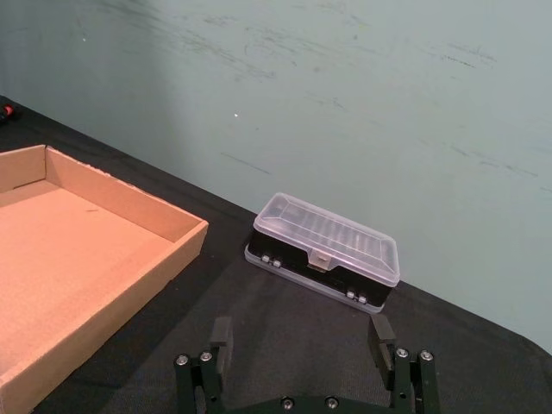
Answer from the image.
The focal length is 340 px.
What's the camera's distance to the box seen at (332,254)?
33.3 cm

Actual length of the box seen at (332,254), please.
15.1 cm

